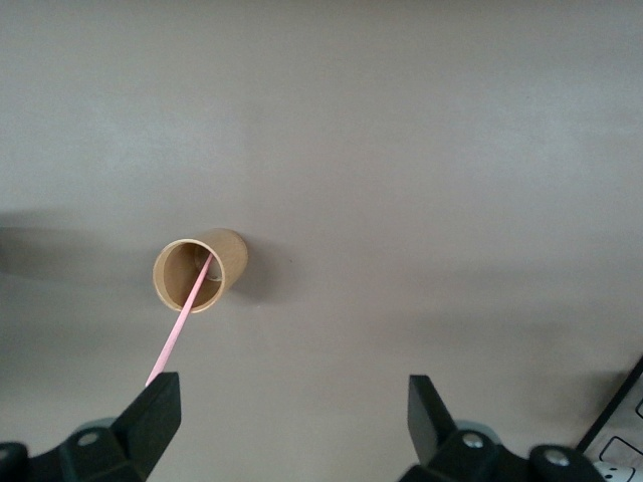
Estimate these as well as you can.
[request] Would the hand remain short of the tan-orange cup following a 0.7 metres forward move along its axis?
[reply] No
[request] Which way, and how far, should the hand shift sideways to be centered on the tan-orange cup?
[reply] 0.159 metres left
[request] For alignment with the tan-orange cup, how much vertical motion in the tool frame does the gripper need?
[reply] 0.004 metres up
